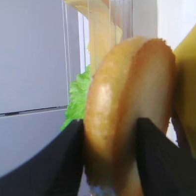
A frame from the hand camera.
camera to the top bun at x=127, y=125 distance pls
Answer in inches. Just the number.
4.2
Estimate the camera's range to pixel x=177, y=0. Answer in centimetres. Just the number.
20.8
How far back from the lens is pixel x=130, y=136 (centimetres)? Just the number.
11.1
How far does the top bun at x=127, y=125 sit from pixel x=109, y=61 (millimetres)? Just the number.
30
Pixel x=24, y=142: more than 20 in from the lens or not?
yes
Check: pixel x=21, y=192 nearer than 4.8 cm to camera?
no
